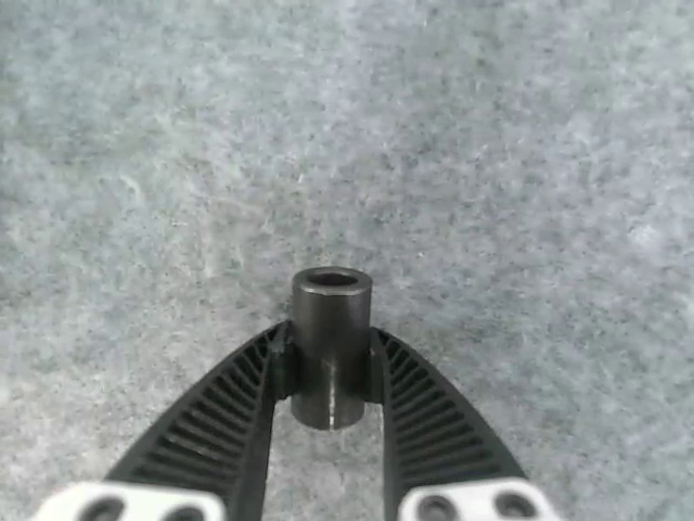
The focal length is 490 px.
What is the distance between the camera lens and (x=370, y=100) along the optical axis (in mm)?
143

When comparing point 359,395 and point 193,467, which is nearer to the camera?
point 193,467

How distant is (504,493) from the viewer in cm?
7.4

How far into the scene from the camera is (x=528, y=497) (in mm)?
73

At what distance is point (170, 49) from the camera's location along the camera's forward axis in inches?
5.76

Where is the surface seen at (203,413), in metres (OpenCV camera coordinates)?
(-0.030, 0.030, 0.095)

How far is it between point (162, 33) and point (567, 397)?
0.521ft

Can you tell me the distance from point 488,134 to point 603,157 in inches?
1.30

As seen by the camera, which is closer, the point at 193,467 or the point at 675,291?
the point at 193,467

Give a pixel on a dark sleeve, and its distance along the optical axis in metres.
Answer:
(331, 305), 0.114 metres

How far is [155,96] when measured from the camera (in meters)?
0.146

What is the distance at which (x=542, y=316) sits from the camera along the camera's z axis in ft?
0.455

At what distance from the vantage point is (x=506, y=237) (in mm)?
140

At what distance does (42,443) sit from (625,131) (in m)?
0.192

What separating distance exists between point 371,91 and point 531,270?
0.228ft

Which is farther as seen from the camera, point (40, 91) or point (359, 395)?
point (40, 91)

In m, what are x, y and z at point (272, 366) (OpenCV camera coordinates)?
(-0.020, 0.024, 0.114)

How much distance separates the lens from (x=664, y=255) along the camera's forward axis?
5.43 inches
